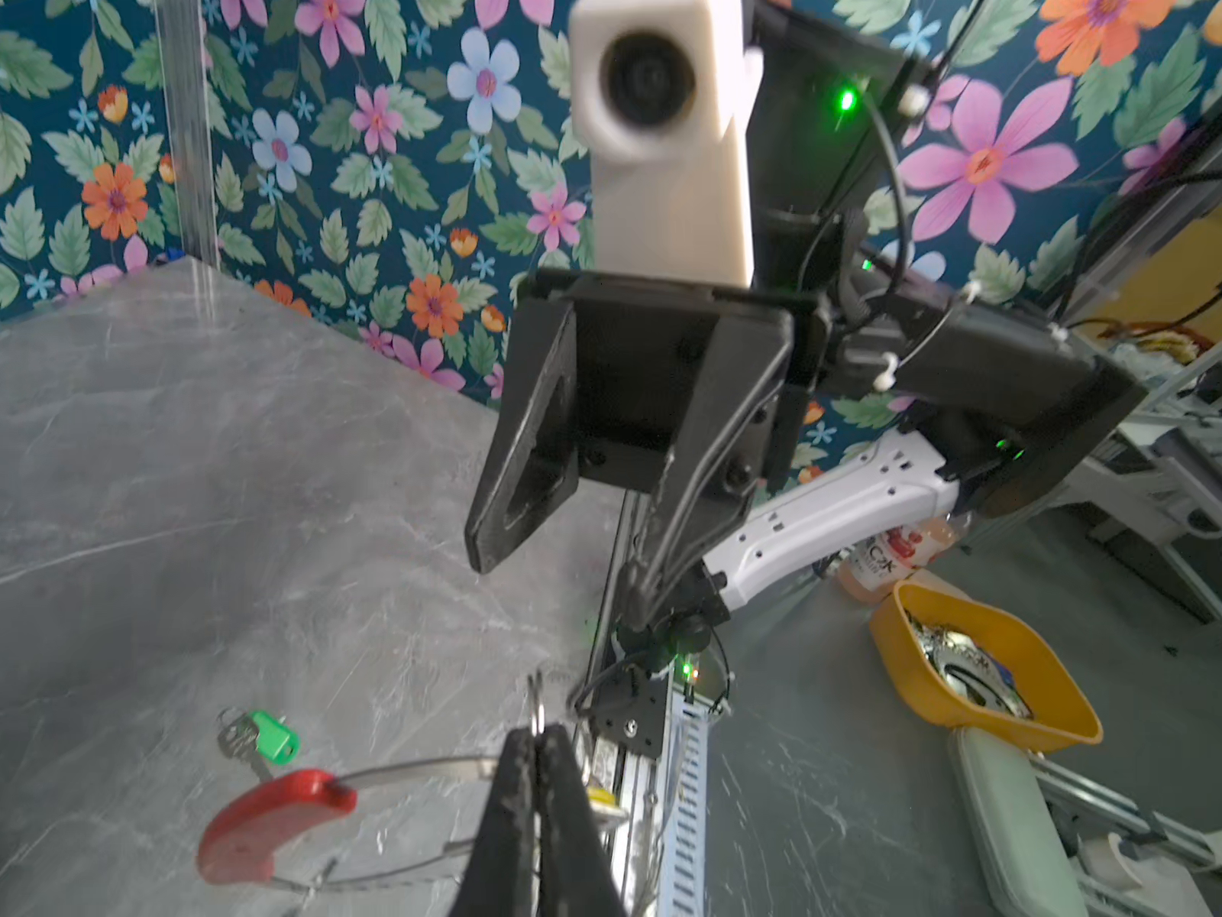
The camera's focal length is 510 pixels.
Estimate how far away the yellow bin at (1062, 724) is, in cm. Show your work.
Physical size ≈ 25.9 cm
Opposite edges: (874, 638), (1088, 703)
Apparent size = √((1088 − 874)² + (703 − 638)²) = 224 px
Depth = focal length × physical size ÷ apparent size = 510 × 25.9 ÷ 224 = 59.0 cm
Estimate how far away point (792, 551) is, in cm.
40.8
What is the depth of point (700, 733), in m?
0.502
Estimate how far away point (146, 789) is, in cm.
34.5
